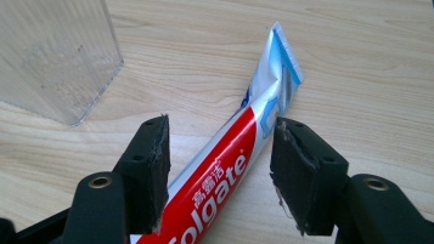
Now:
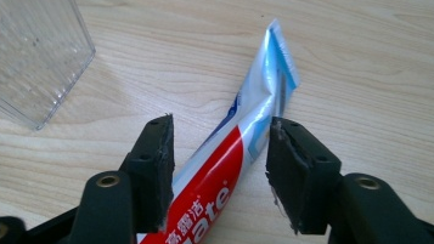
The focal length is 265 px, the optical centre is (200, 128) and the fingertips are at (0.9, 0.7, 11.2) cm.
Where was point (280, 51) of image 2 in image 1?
[283, 49]
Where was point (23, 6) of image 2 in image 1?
[64, 30]
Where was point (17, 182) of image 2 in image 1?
[58, 169]
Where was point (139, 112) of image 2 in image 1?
[162, 108]
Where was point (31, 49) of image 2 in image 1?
[69, 62]
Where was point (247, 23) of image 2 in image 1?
[254, 34]
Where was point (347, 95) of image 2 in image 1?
[347, 88]
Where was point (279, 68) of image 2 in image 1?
[283, 64]
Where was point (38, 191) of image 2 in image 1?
[76, 175]
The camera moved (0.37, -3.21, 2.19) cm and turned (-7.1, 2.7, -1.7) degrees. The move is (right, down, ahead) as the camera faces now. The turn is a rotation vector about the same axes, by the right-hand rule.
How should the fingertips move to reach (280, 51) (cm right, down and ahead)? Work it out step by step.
In image 1: (283, 49)
Lens distortion: small
With the camera's turn undone = (283, 49) rotated by (7.1, -2.7, 1.7) degrees = (276, 16)
Parallax in y = 16 - 51 = -35 px
Pixels from centre = 16 - 128 = -112 px
Depth = (focal length × move down - pixels from centre × move ahead) / parallax = (265 × (-3.21) - (-112) × 2.19) / (-35) = (-850.65 - (-245.28)) / (-35) = -605.37 / (-35) = 17.3 cm
Right of the camera = (x - centre x) × depth / focal length = (280 - 200) × 17.3 / 265 = 5.2 cm
Down from the camera = (y - centre y) × depth / focal length = (51 - 128) × 17.3 / 265 = -5.0 cm
From the fingertips = (right, down, depth) - fingertips = (5.2, -5.0, 17.3) - (0.9, 0.7, 11.2) = (4.3, -5.7, 6.1) cm
Between the fingers? no
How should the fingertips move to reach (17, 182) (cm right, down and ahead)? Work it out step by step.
In image 1: (58, 169)
Lens distortion: small
With the camera's turn undone = (58, 169) rotated by (7.1, -2.7, 1.7) degrees = (42, 132)
Parallax in y = 132 - 182 = -50 px
Pixels from centre = 132 - 128 = 4 px
Depth = (focal length × move down - pixels from centre × move ahead) / parallax = (265 × (-3.21) - 4 × 2.19) / (-50) = (-850.65 - 8.76) / (-50) = -859.41 / (-50) = 17.2 cm
Right of the camera ≈ -12.0 cm
Down from the camera ≈ 3.6 cm
From the fingertips = (right, down, depth) - fingertips = (-12.0, 3.6, 17.2) - (0.9, 0.7, 11.2) = (-12.9, 2.9, 6.0) cm
Between the fingers? no
